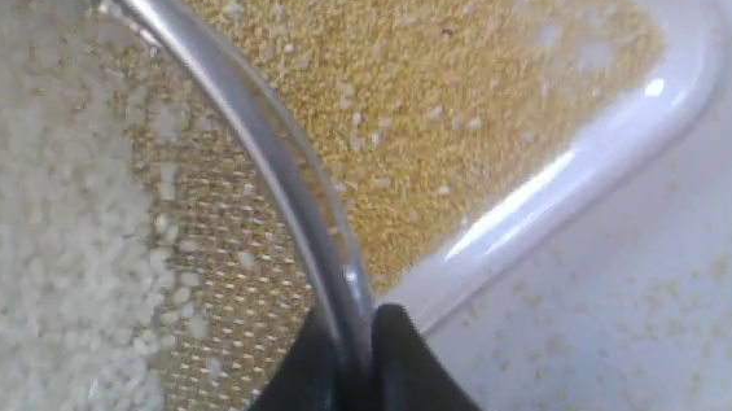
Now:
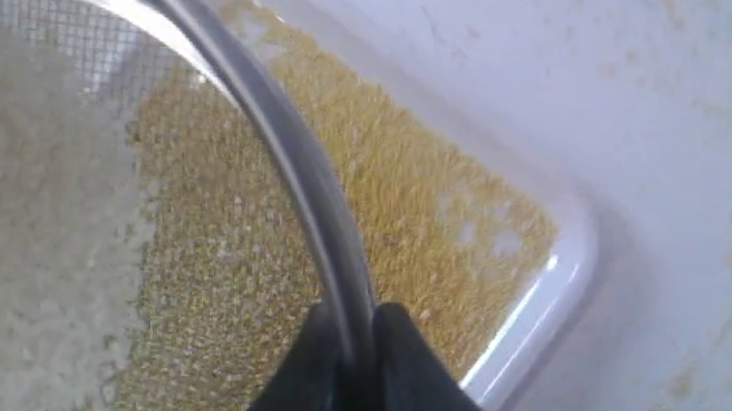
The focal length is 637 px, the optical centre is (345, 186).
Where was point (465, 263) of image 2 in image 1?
[538, 72]
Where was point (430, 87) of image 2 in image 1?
out of view
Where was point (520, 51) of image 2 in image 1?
out of view
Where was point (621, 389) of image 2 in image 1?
[685, 241]
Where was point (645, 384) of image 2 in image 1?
[715, 239]
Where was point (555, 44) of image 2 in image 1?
out of view
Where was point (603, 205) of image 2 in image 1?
[728, 22]
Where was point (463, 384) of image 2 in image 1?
[505, 212]
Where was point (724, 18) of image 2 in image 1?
out of view
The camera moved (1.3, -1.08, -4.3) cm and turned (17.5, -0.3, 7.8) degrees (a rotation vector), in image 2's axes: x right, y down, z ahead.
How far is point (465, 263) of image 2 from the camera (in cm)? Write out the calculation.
Match in image 1: (538, 72)
Lens distortion: small
With the camera's turn undone = (538, 72) rotated by (-17.5, 0.3, -7.8) degrees = (535, 242)
Parallax in x = 535 - 465 = 70 px
Pixels from centre = 535 - 345 = 190 px
Depth = (focal length × move right - pixels from centre × move ahead) / parallax = (637 × 1.3 - 190 × (-4.3)) / 70 = (828.1 - (-817)) / 70 = 1645.1 / 70 = 23.5 cm
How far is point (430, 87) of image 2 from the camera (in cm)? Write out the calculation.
Match in image 1: out of view, so can't triangulate
Depth ≈ 24.2 cm
